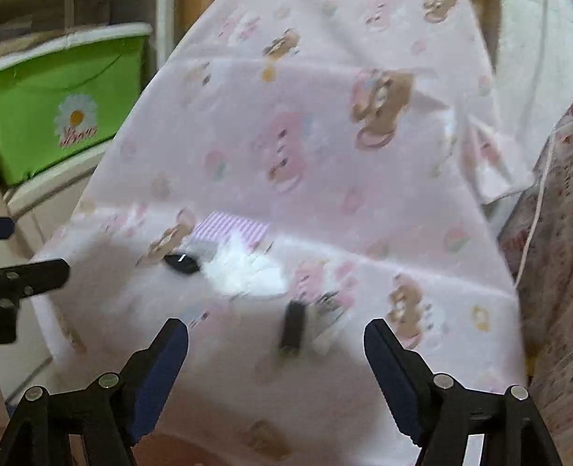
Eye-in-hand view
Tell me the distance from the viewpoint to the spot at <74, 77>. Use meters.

The camera is 0.399 meters from the spot at <74, 77>.

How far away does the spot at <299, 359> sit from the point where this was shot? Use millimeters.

About 207 millimeters.

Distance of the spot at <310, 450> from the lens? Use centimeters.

15.0 centimeters or so.

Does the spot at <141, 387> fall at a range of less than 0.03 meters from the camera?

No

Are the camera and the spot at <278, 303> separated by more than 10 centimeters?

Yes

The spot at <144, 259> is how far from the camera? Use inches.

The spot at <144, 259> sits about 11.2 inches away.

